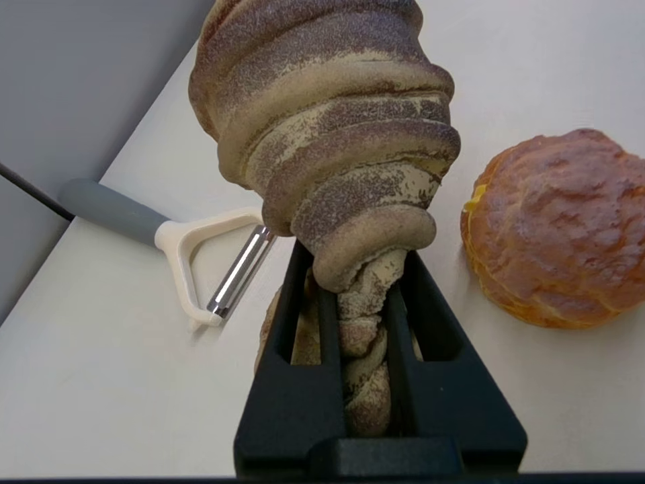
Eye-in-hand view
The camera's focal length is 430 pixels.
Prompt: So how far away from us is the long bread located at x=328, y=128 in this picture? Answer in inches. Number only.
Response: 3.3

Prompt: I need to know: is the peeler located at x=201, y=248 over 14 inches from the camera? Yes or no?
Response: no

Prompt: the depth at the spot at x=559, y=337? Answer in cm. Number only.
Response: 17.4

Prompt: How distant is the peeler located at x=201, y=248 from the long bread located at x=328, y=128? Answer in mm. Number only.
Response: 177

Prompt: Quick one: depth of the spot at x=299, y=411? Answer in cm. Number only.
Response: 6.7

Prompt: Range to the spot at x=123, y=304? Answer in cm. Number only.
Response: 24.2

